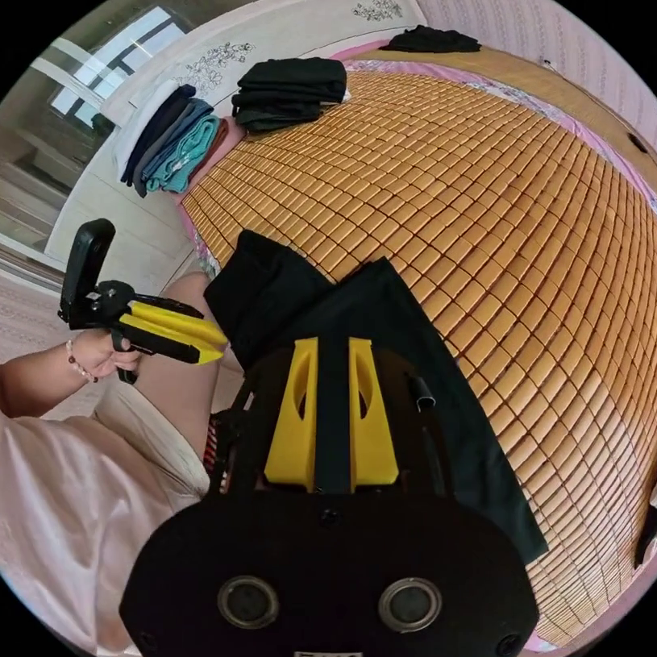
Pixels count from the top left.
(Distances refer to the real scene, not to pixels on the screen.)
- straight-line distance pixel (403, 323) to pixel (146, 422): 16.2 in.
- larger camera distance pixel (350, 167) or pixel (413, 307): Pixel (350, 167).
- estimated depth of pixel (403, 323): 10.9 in.
